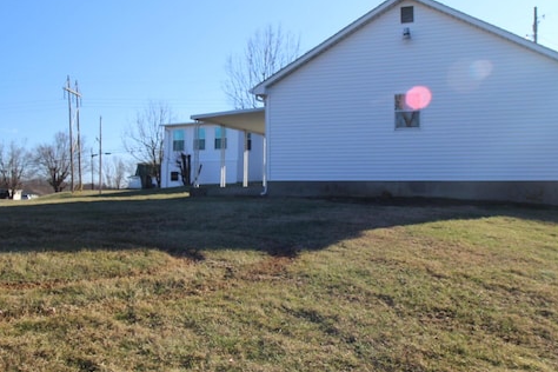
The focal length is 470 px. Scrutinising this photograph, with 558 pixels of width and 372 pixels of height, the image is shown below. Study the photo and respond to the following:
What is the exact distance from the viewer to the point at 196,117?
15662 mm

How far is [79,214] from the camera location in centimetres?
959

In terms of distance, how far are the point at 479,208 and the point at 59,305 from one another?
10.1 m

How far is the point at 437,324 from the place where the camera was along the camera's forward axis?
4.53 meters

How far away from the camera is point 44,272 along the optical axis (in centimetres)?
523

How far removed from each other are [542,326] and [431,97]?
32.7 ft

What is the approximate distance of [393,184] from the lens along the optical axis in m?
13.9

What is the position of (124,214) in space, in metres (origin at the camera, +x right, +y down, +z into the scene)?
(-3.23, 0.60, 9.61)

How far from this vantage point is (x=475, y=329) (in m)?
4.47

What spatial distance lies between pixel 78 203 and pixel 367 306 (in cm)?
1043

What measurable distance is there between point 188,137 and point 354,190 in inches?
766

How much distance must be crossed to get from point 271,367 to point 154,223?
554cm

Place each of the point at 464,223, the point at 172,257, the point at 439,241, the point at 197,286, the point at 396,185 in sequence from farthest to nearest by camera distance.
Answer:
the point at 396,185 → the point at 464,223 → the point at 439,241 → the point at 172,257 → the point at 197,286

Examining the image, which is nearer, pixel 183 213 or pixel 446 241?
pixel 446 241

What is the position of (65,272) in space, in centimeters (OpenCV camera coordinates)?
(-246, 100, 529)

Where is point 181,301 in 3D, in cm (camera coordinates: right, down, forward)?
(-98, 117, 471)

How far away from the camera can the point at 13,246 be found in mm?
6222

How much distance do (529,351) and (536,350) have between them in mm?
88

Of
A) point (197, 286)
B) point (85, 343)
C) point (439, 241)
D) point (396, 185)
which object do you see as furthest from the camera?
point (396, 185)

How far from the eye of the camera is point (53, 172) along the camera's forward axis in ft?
199

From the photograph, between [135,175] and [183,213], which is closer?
[183,213]

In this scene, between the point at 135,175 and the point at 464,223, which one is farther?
the point at 135,175

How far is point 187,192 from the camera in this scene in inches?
782
